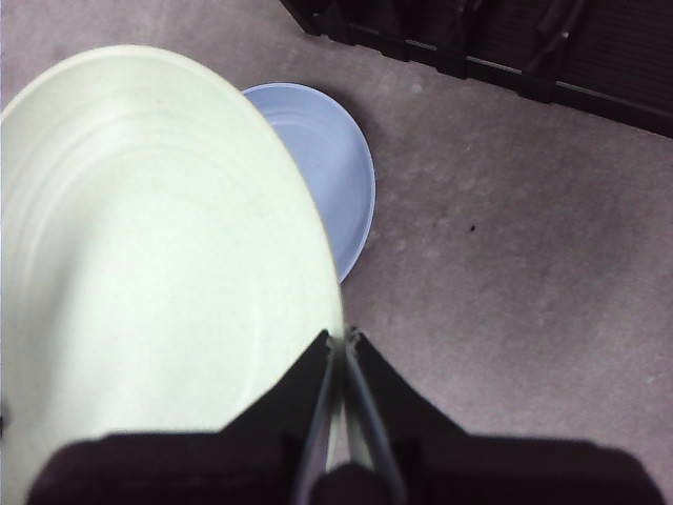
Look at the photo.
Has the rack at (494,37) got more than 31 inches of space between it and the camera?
Nope
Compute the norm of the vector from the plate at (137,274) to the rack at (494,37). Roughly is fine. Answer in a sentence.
The vector from the plate at (137,274) to the rack at (494,37) has a length of 12 inches.
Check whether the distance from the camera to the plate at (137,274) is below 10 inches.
Yep
